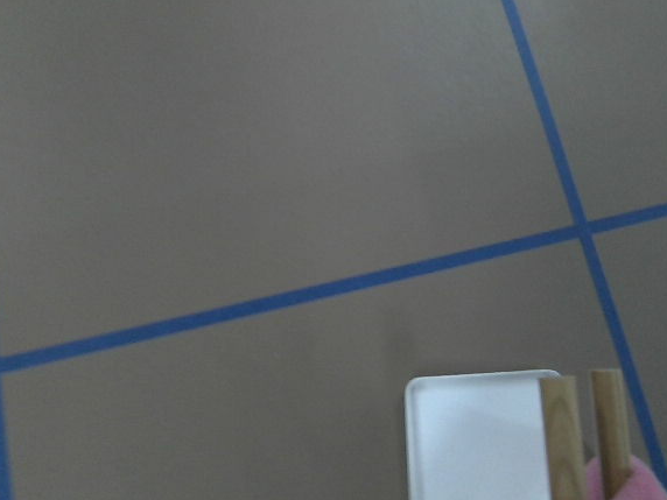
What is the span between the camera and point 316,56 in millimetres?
354

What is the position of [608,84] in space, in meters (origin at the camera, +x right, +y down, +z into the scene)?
(0.199, -0.120, 0.392)

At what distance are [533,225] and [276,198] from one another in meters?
0.171

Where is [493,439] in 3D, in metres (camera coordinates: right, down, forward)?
(0.097, 0.115, 0.324)

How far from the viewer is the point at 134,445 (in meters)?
0.292

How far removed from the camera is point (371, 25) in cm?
36.6

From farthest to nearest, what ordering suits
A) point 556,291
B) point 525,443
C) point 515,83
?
point 515,83 > point 556,291 > point 525,443

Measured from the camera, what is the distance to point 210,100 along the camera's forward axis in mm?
335

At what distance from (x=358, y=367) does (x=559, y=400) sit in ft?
0.559

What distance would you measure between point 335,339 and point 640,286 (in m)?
0.215

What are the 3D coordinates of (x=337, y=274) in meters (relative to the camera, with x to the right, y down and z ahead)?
(0.002, 0.015, 0.329)

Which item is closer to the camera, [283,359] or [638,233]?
[283,359]

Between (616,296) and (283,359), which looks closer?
(283,359)

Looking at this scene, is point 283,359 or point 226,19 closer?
point 283,359

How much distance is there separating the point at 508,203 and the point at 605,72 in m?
0.132

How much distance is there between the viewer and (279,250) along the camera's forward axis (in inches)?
12.82

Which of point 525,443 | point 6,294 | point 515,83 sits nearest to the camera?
point 6,294

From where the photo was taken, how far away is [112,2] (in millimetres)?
335

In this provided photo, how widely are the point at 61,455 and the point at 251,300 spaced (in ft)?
0.417

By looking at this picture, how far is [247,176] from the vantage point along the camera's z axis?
1.083 ft

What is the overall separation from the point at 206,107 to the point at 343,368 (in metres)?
0.178

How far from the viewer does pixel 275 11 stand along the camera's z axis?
1.163 feet

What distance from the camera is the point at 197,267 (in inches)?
12.40
